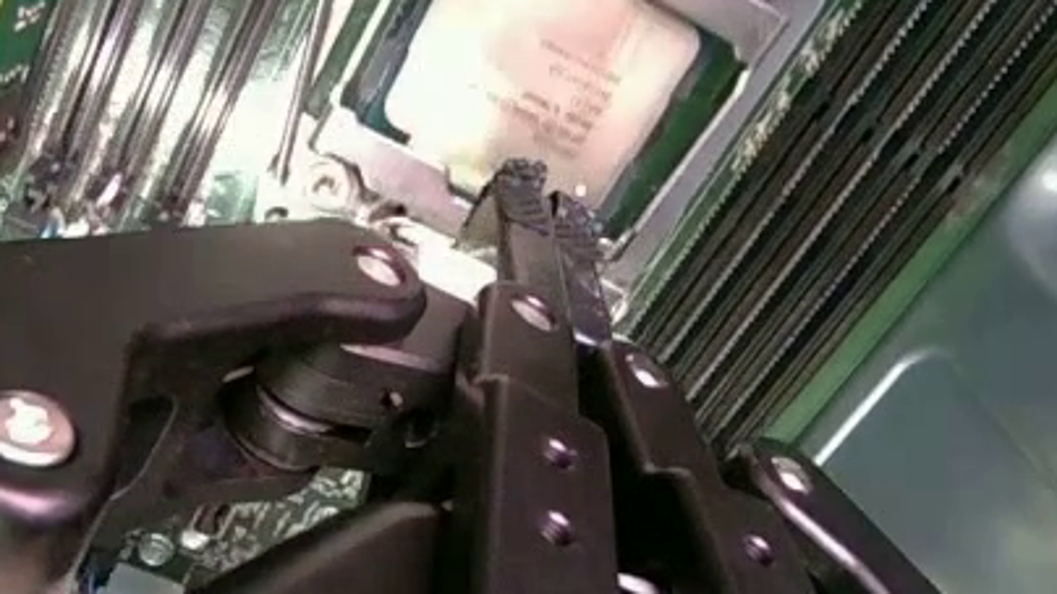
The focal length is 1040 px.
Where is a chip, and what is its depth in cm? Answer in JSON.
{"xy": [545, 58], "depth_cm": 17.3}
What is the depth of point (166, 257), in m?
0.096
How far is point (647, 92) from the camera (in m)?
0.176
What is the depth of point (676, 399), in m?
0.123
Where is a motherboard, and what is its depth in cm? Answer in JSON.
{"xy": [116, 53], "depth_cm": 17.5}
